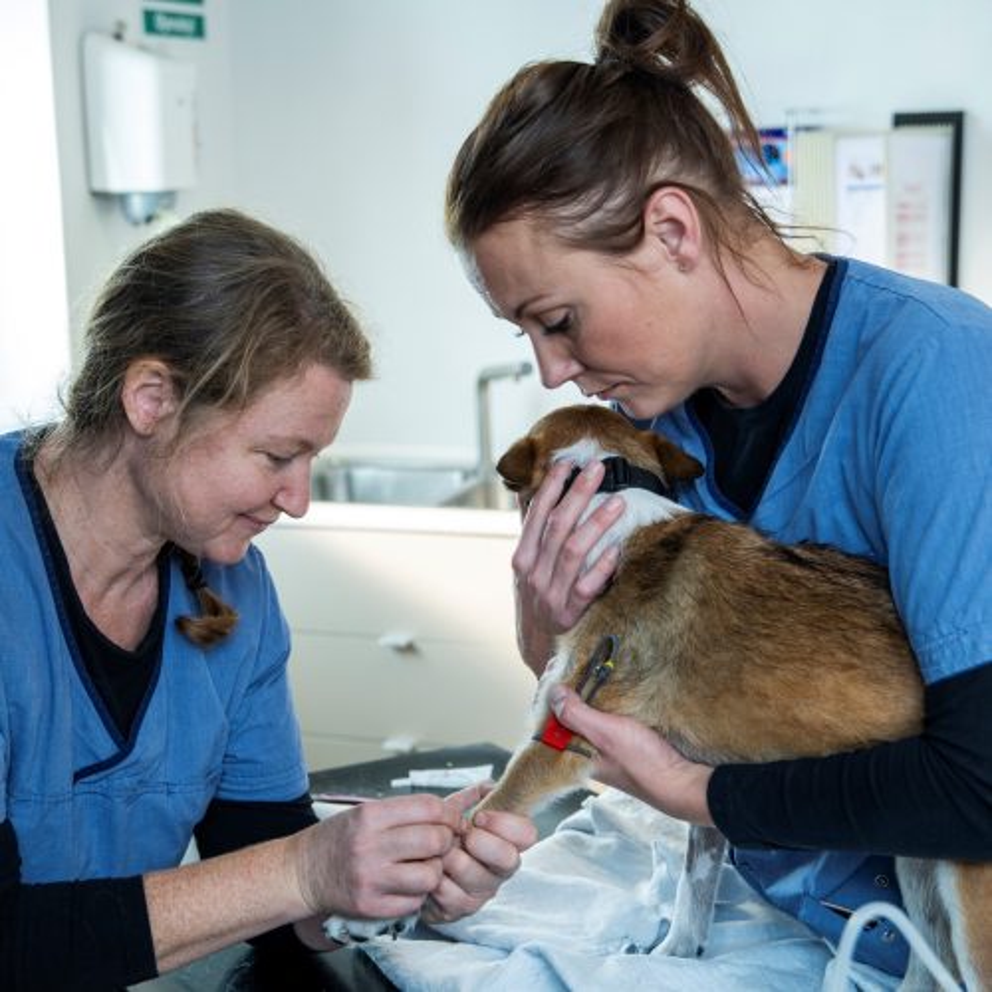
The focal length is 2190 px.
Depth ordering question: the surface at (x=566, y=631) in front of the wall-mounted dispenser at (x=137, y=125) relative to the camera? yes
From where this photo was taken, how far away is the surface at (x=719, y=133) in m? 2.02 m
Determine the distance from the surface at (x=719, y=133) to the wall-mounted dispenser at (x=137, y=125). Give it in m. 1.49 m
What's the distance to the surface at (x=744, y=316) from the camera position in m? 2.02 m
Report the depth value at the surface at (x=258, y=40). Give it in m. 3.77 m
